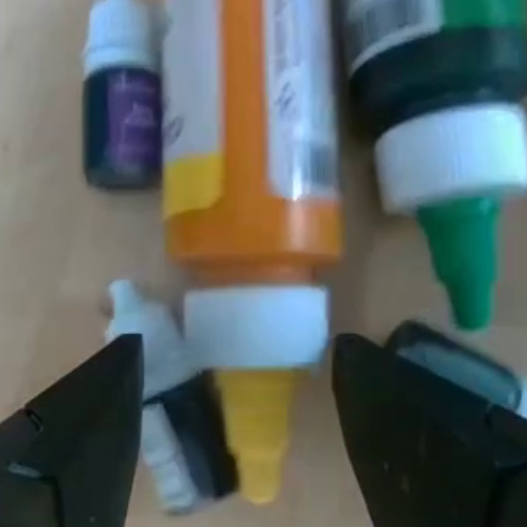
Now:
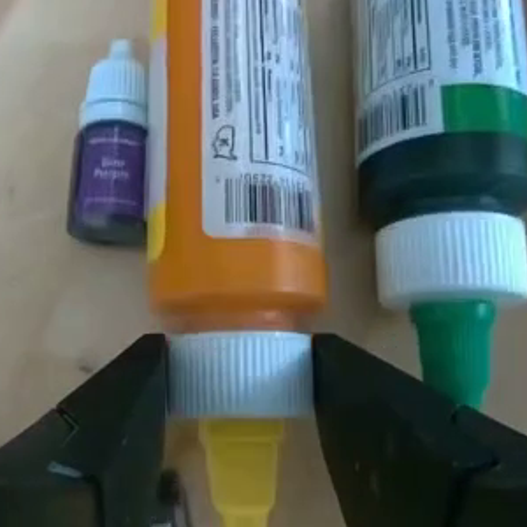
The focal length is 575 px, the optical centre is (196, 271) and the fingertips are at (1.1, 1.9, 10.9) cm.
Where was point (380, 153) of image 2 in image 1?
[376, 59]
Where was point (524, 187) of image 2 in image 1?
[518, 78]
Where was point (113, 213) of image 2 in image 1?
[124, 160]
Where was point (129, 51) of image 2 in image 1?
out of view
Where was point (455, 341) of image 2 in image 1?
[461, 240]
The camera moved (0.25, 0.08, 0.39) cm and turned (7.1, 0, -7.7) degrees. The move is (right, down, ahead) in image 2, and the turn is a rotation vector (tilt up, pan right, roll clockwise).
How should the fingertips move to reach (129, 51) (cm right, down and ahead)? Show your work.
Match in image 1: out of view, so can't triangulate
Depth by eye ≈ 14.0 cm
Right of the camera = (x − centre x) × depth / focal length = (129 − 196) × 14.0 / 575 = -1.6 cm
Down from the camera = (y − centre y) × depth / focal length = (51 − 271) × 14.0 / 575 = -5.4 cm
From the fingertips = (right, down, depth) − fingertips = (-1.6, -5.4, 14.0) − (1.1, 1.9, 10.9) = (-2.7, -7.3, 3.1) cm
Between the fingers? no
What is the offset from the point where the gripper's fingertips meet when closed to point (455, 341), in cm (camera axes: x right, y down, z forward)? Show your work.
Match in image 1: (461, 240)
Lens distortion: small
Without the rotation = (461, 240) rotated by (-7.1, 0, 7.7) degrees = (459, 347)
Parallax in y = 347 − 341 = 6 px, too small to triangulate
Depth by eye ≈ 10.6 cm
Right of the camera = (x − centre x) × depth / focal length = (455 − 196) × 10.6 / 575 = 4.8 cm
Down from the camera = (y − centre y) × depth / focal length = (341 − 271) × 10.6 / 575 = 1.3 cm
From the fingertips = (right, down, depth) − fingertips = (4.8, 1.3, 10.6) − (1.1, 1.9, 10.9) = (3.7, -0.6, -0.3) cm
Between the fingers? maybe
